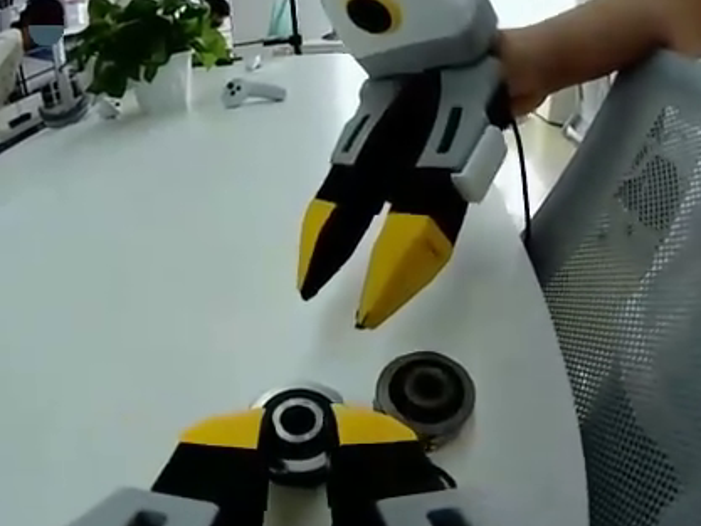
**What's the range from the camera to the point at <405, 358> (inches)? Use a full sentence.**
The point at <405, 358> is at a depth of 5.8 inches.

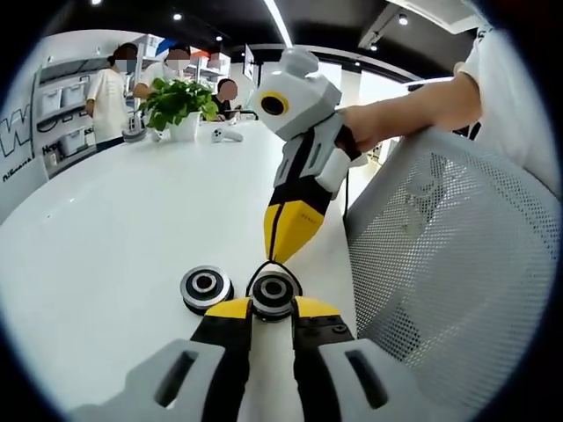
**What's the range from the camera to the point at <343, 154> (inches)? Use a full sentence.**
The point at <343, 154> is at a depth of 5.2 inches.

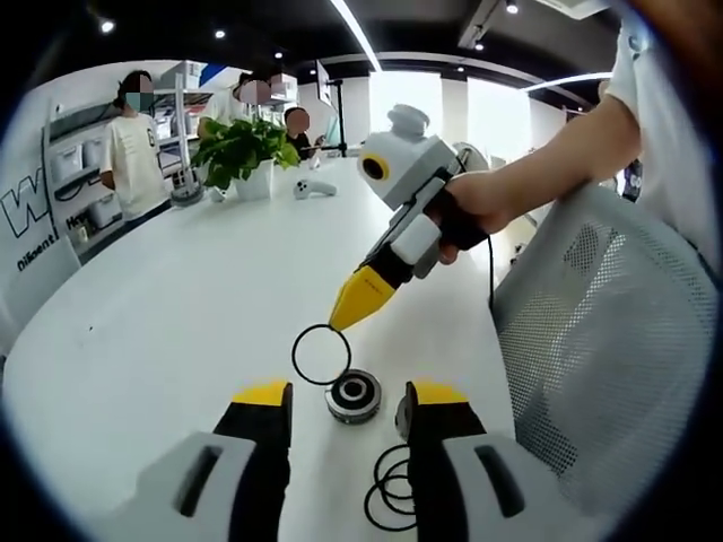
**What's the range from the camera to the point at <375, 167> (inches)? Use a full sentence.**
The point at <375, 167> is at a depth of 7.6 inches.

